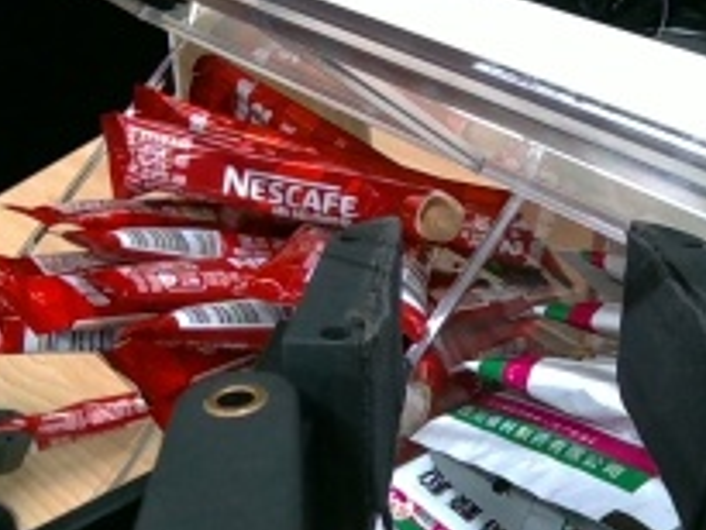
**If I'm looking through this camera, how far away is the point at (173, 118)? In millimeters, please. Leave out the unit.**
225

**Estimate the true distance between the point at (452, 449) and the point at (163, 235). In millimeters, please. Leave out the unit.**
100

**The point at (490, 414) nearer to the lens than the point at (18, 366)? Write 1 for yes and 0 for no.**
1

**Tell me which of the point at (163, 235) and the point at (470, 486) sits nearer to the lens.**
point at (470, 486)

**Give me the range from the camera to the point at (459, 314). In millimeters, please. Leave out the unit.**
187

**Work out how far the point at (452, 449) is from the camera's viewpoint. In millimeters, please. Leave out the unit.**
169

